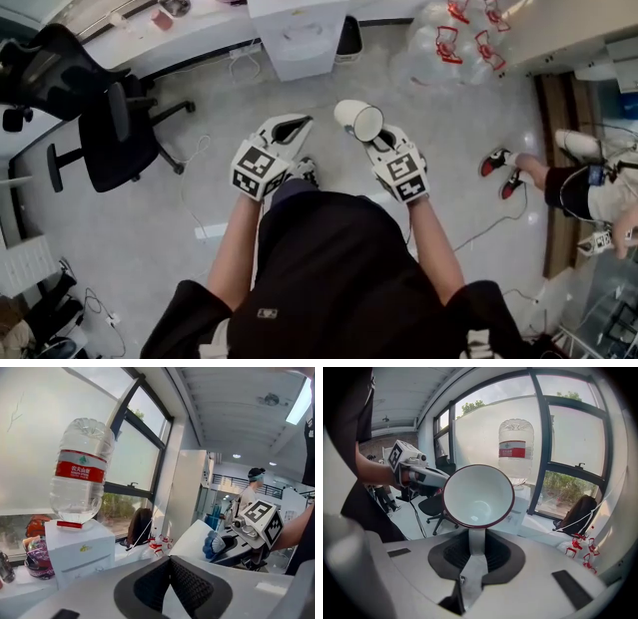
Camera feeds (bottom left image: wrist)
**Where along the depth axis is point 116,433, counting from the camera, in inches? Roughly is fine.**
36 in

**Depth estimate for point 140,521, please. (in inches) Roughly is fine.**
47 in

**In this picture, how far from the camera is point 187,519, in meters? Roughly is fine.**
1.27 m

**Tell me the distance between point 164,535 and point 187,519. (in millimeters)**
466 mm

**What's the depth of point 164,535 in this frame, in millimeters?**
1429 mm

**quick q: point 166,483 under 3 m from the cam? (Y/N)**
Y

